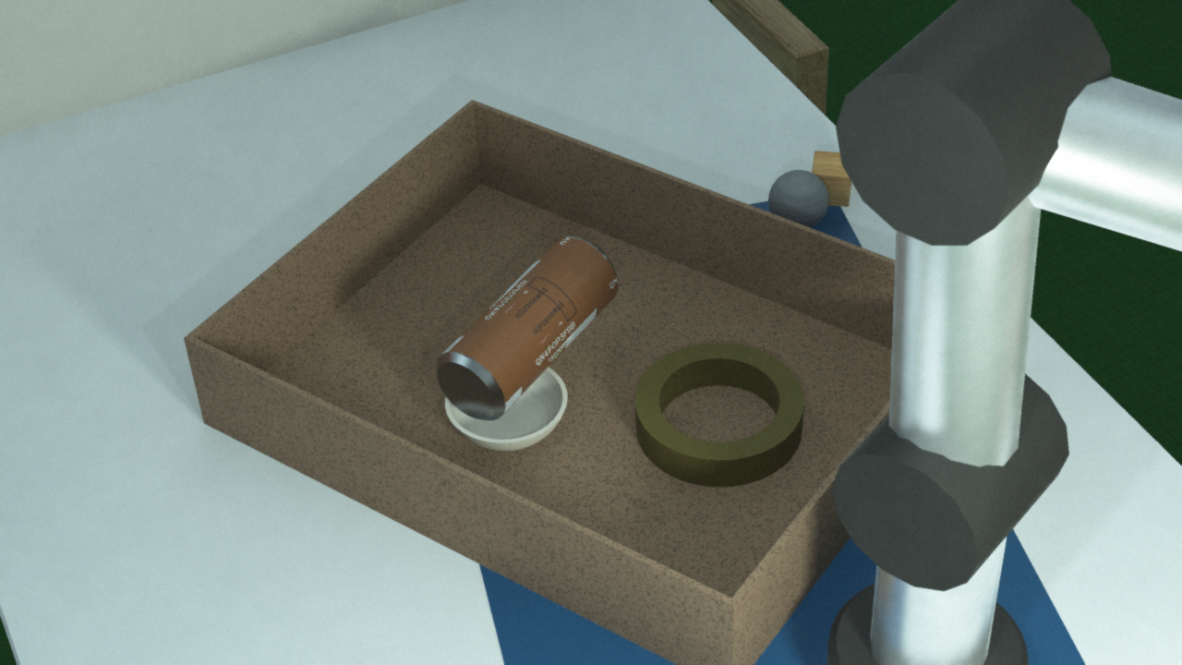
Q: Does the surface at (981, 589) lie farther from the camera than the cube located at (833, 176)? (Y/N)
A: N
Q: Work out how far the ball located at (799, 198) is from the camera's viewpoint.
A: 1.35m
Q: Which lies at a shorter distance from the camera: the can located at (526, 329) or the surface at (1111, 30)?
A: the can located at (526, 329)
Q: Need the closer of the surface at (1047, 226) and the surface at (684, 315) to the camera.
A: the surface at (684, 315)
